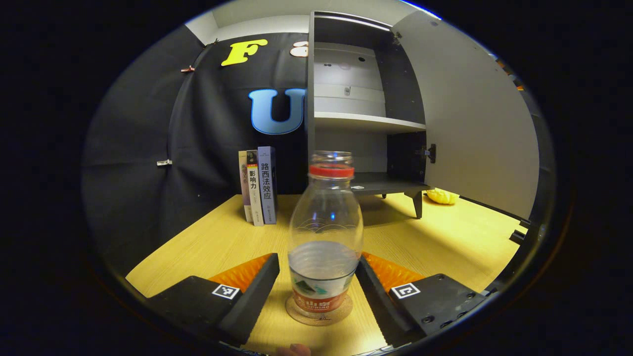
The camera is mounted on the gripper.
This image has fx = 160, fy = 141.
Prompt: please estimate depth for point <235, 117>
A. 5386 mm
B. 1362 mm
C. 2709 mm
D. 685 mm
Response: D

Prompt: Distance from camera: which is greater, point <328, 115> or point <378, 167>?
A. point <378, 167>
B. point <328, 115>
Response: A

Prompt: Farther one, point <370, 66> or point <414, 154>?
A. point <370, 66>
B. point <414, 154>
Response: A

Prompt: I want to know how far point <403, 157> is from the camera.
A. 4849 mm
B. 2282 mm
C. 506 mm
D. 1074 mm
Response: C

